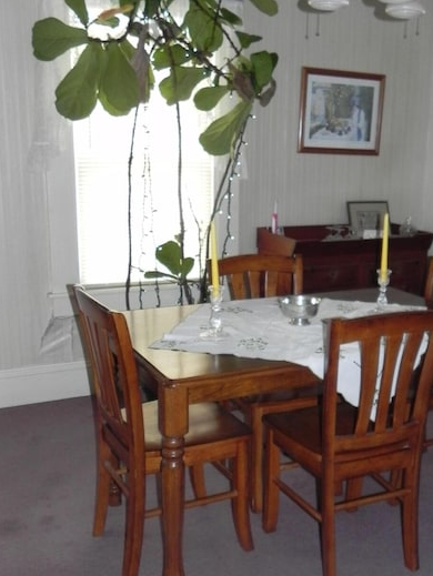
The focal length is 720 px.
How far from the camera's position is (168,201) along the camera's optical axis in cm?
401

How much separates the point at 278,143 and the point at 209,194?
537mm

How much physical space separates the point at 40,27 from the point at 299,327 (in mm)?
1763

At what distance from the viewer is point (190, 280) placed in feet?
13.3

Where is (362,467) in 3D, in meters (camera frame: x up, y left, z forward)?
(-0.57, -0.46, 2.23)

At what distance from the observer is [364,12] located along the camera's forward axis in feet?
14.4

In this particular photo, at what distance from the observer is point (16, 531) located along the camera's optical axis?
8.76 ft

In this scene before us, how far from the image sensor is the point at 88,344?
2.39m

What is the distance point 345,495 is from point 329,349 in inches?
38.1

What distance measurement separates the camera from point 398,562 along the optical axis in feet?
7.99

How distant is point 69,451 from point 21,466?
238mm

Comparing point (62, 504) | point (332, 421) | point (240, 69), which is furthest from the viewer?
point (240, 69)

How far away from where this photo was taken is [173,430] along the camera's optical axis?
2076 mm

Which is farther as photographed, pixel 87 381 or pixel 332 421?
pixel 87 381

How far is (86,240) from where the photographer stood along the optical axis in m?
3.94

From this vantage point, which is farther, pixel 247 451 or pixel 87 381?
pixel 87 381

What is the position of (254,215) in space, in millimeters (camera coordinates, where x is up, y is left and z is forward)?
(428, -231, 4277)

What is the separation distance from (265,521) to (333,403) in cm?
76

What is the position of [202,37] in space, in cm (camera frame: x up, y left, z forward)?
(121, 6, 354)

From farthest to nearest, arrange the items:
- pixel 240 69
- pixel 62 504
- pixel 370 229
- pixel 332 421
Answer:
pixel 370 229 > pixel 240 69 > pixel 62 504 > pixel 332 421

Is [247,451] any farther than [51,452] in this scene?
No

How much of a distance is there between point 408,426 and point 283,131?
246 cm

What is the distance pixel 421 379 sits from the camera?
2247 millimetres
